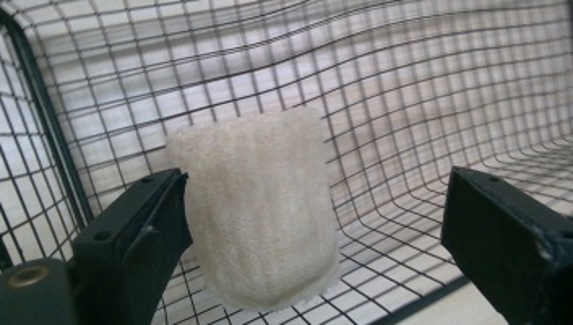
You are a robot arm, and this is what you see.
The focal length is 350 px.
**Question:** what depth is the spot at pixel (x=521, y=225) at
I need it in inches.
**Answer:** 2.7 in

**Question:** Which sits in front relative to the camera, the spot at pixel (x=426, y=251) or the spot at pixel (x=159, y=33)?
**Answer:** The spot at pixel (x=159, y=33)

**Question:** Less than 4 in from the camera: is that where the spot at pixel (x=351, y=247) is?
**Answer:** No

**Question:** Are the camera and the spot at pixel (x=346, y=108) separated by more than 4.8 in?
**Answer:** Yes

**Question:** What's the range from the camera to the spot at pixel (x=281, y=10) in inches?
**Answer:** 7.5 in

